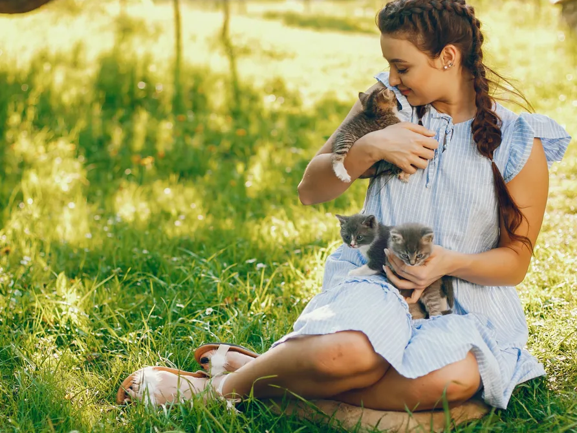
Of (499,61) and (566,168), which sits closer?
(566,168)

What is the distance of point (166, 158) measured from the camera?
6.10 metres

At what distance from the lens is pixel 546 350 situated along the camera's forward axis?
2911 mm

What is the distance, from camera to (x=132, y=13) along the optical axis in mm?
13181

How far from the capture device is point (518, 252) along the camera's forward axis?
8.14ft

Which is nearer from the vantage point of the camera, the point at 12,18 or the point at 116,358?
the point at 116,358

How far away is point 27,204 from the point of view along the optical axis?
4.74 metres

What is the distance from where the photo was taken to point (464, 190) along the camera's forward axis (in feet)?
8.08

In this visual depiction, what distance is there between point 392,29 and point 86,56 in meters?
7.09

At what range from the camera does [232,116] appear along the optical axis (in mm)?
7727

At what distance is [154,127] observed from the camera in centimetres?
686

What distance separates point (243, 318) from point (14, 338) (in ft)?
3.95

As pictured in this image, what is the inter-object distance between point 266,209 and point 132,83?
149 inches

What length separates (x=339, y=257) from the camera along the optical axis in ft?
8.89

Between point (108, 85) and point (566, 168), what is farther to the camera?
point (108, 85)

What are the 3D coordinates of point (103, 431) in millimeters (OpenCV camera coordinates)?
(-742, 863, 2363)

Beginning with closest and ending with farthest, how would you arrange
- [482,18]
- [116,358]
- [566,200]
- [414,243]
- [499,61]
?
[414,243] < [116,358] < [566,200] < [499,61] < [482,18]

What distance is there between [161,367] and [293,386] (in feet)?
2.43

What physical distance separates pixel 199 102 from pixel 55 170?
9.13 ft

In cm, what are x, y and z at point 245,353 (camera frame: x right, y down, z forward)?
(-20, 65, 281)

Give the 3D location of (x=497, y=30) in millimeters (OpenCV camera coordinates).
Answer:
(3978, -3528, 11353)

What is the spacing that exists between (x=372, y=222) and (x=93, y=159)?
14.0ft

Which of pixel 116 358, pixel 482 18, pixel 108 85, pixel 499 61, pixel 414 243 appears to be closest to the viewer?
pixel 414 243
